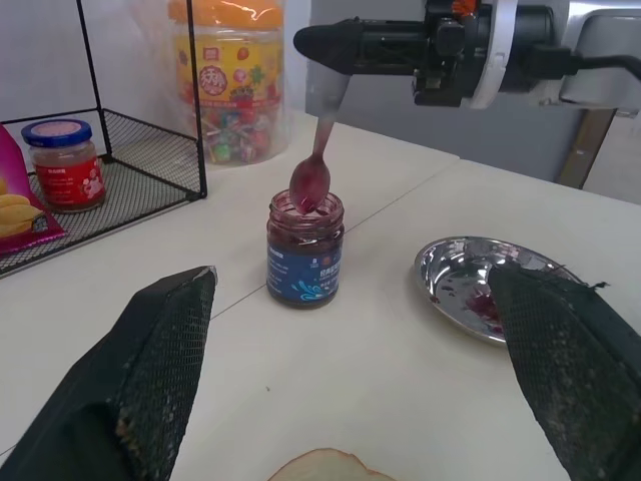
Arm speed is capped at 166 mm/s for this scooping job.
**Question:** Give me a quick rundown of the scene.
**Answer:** A robot arm is holding a spoon over an open jar of dark red jam on a white table. A metal dish with some red smears sits to the right, and a black wire mesh basket with a small jar in it is on the left. A big clear tub with an orange lid stands at the back, and the dark gripper fingers frame the front.

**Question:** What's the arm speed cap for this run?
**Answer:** 166 mm/s

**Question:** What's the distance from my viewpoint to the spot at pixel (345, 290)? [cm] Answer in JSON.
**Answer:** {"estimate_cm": 33.0}

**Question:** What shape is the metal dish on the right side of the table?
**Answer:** It's round and shallow, with a raised rim.

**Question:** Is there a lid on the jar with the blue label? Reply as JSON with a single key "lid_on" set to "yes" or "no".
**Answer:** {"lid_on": "no"}

